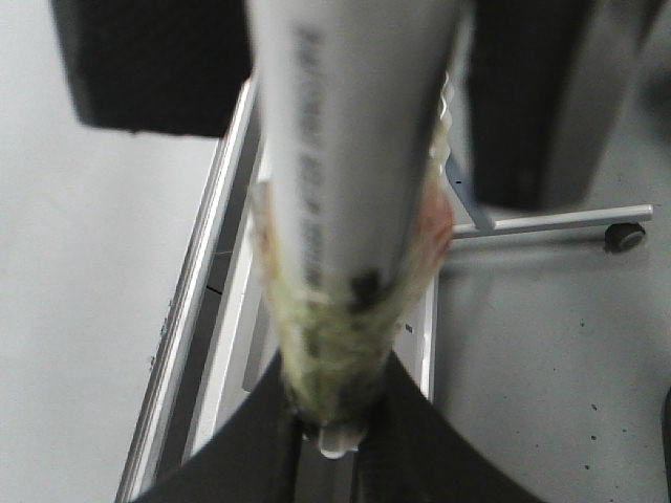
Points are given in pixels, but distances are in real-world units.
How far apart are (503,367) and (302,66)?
1.009 metres

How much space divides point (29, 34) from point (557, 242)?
97.4 centimetres

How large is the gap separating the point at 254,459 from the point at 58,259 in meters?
0.221

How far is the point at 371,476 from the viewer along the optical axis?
0.303 ft

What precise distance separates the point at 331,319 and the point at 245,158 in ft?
1.115

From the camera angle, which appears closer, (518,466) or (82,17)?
(82,17)

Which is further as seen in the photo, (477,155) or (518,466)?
(518,466)

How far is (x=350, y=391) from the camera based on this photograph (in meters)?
0.080

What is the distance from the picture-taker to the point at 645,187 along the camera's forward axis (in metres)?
1.034

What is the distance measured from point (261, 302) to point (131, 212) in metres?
0.134

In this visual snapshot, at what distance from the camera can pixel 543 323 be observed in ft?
3.170

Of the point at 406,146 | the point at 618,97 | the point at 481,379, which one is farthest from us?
the point at 481,379

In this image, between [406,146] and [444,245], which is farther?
[444,245]

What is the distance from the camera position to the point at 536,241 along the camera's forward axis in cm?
104.1

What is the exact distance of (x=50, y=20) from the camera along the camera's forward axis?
0.853 feet

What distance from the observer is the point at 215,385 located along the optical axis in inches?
13.30

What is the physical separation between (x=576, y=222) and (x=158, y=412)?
924mm

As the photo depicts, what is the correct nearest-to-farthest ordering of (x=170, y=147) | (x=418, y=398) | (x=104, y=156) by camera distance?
(x=418, y=398)
(x=104, y=156)
(x=170, y=147)

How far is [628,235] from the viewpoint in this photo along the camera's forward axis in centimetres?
96.1

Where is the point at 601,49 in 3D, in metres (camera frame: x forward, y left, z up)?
(0.058, -0.029, 0.020)

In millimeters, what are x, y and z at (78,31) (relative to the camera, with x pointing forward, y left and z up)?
(64, 32, 24)

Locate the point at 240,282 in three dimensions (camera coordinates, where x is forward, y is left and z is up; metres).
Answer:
(0.365, 0.068, -0.037)

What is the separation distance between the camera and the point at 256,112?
1.332ft
